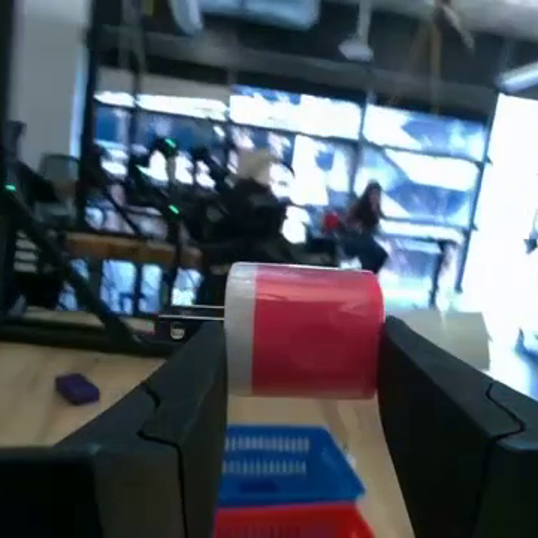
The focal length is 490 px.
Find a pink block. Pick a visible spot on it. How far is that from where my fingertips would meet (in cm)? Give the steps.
Where the fingertips would meet: at (310, 347), depth ~ 10.9 cm
Pink block: at (302, 328), depth ~ 10.4 cm
Ahead = object depth - fingertip depth = 10.4 - 10.9 = -0.5 cm
Right of the fingertips ~ -0.2 cm
Down from the fingertips ~ -0.5 cm
Total distance = sqrt(ahead**2 + right**2 + down**2) = sqrt((-0.5)**2 + (-0.2)**2 + (-0.5)**2) = 0.7 cm
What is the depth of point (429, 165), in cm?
414.9
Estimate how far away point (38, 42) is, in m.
3.322
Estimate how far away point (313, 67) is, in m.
4.037
